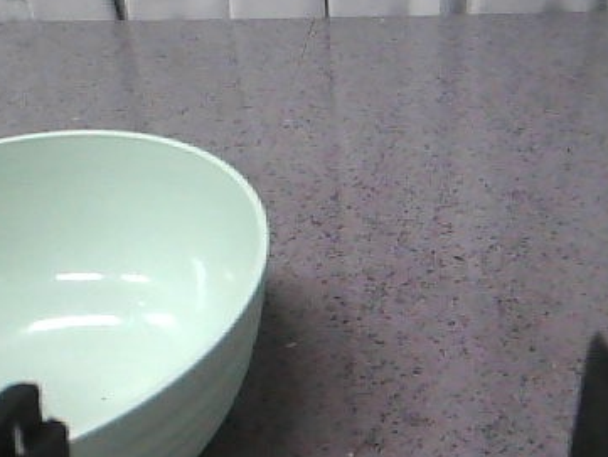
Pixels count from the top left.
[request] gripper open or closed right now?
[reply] Open, fingers wide apart
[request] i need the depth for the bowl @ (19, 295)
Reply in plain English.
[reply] 401mm from the camera.
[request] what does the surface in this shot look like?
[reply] It's a glossy, purplish-grey countertop with dark speckles.
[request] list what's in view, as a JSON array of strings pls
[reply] ["pale green bowl", "speckled countertop", "white backsplash", "black gripper fingers"]
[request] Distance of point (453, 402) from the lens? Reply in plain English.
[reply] 368mm.
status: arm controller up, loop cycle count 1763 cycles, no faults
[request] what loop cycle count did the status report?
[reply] The status reported a loop cycle count of 1763 cycles.
